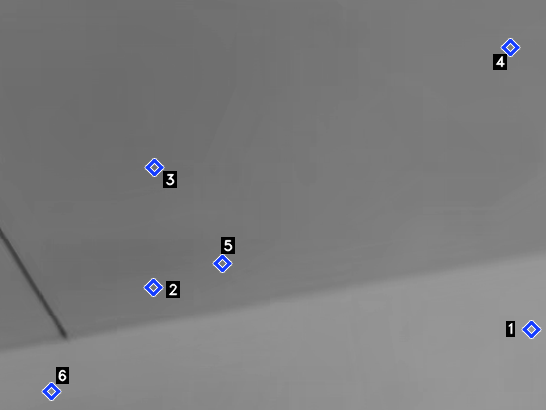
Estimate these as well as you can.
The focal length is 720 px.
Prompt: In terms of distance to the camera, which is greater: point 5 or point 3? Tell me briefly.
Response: That would be point 5.

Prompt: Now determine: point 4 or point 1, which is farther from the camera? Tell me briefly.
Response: Point 1 is the more distant one.

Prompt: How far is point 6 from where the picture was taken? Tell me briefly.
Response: Approximately 50.0 cm.

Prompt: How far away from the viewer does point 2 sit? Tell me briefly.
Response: Estimated at 49.8 cm.

